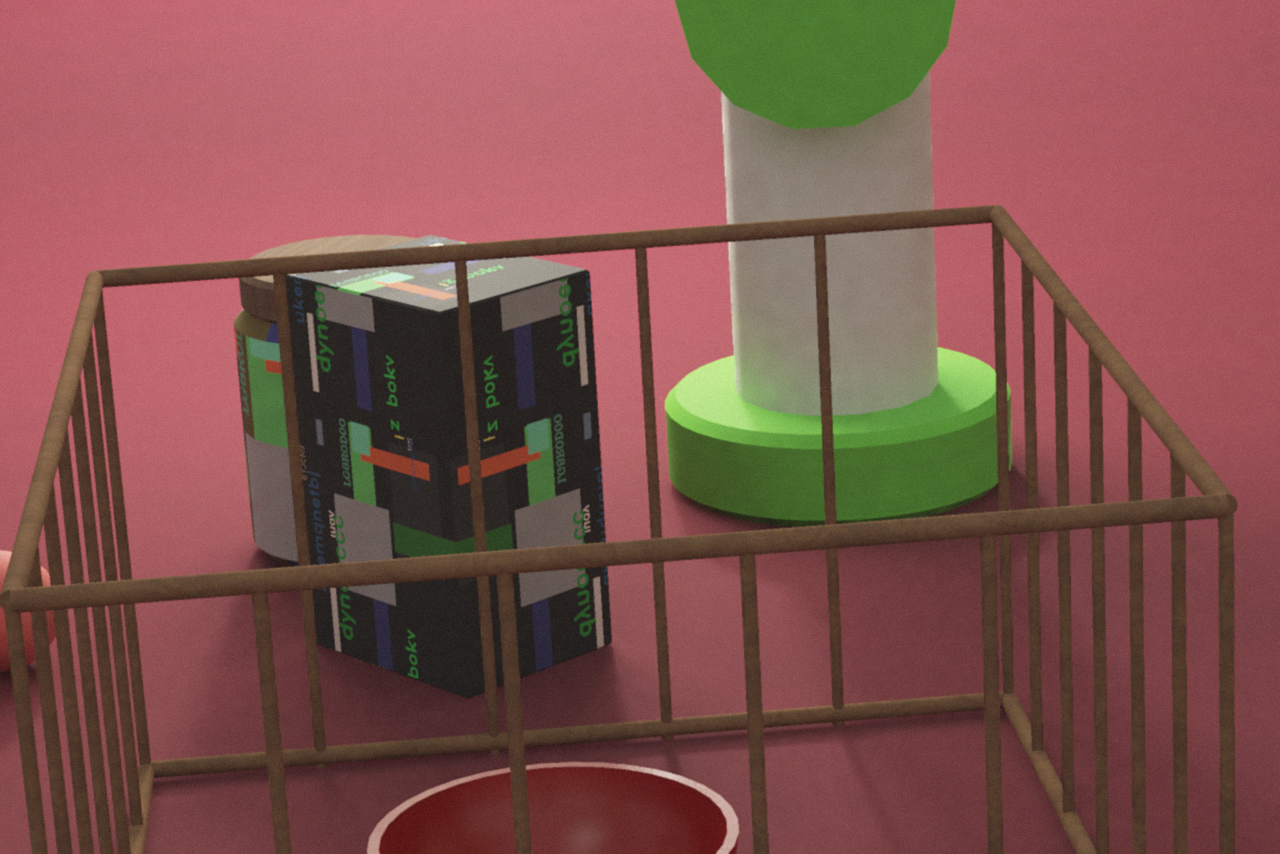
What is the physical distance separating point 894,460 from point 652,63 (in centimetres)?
87.1

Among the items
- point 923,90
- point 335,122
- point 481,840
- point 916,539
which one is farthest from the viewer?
point 335,122

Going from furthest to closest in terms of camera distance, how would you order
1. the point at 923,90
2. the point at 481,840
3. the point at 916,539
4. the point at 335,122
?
the point at 335,122 > the point at 923,90 > the point at 481,840 > the point at 916,539

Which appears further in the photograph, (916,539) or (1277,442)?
(1277,442)

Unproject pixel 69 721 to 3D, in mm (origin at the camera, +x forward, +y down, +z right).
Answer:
(850, 72, -140)

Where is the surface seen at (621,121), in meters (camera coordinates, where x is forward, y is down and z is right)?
(1.920, -0.169, -0.010)

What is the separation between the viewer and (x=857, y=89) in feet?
3.949

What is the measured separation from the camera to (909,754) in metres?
1.042

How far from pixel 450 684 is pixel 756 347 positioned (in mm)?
218

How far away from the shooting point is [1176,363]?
1.418 metres

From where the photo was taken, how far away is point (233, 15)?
7.552ft

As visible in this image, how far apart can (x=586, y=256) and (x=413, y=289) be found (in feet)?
1.794

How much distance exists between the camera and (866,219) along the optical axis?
102.0 centimetres

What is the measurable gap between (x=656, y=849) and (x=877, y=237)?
0.352m

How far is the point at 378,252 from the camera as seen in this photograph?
1.011 meters

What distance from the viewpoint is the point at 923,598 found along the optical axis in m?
1.170

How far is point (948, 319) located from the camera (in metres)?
1.499

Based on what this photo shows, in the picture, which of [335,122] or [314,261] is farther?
[335,122]

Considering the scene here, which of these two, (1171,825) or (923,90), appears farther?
(923,90)

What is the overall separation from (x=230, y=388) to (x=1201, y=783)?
1.875ft

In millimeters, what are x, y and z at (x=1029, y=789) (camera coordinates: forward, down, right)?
(1013, 106, 114)

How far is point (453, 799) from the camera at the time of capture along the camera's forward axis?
0.954 m

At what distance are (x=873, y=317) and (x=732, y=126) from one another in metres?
0.085
